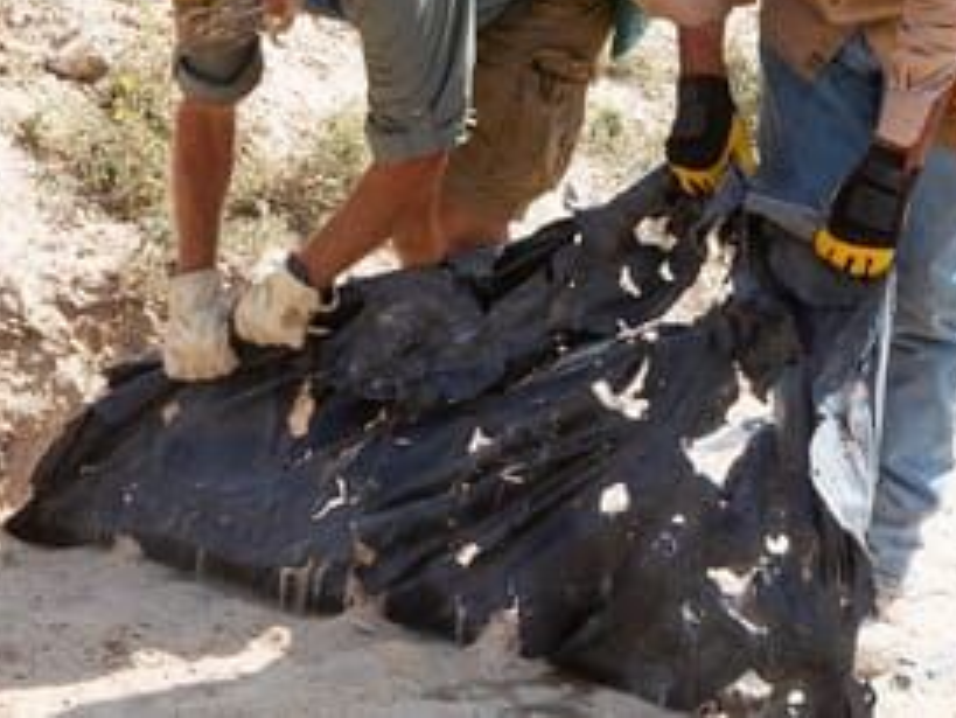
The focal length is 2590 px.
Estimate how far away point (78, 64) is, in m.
5.95
